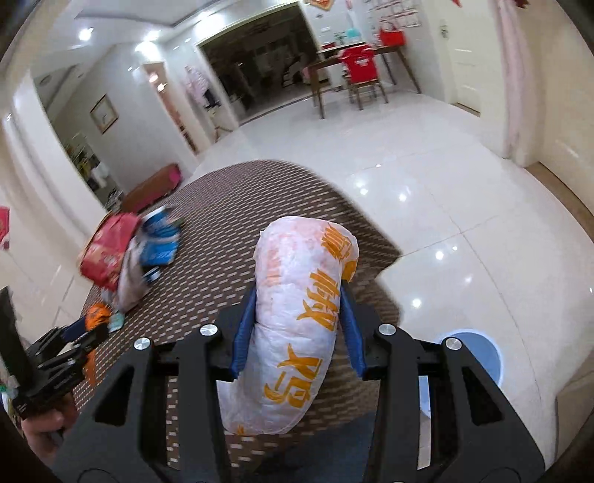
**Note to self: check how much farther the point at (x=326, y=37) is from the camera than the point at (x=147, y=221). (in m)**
2.99

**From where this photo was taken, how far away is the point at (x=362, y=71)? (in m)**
2.21

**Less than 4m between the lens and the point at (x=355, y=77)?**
Yes.

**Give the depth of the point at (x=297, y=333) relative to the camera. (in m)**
0.08

